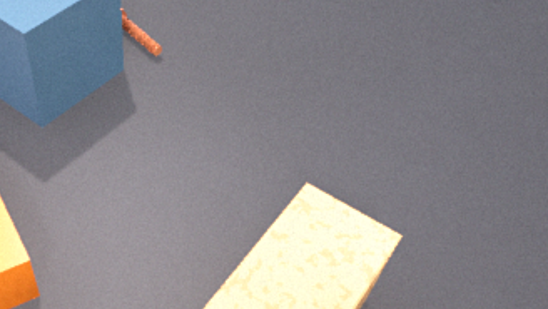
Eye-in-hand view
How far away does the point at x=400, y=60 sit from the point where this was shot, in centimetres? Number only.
36.4

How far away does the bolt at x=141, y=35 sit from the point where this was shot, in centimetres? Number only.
33.6

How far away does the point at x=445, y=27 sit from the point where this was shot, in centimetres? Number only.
39.1

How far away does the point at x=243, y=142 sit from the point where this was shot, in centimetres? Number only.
30.4

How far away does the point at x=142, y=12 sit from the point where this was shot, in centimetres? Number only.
36.2

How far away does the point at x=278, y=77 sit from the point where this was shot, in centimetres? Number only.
34.0

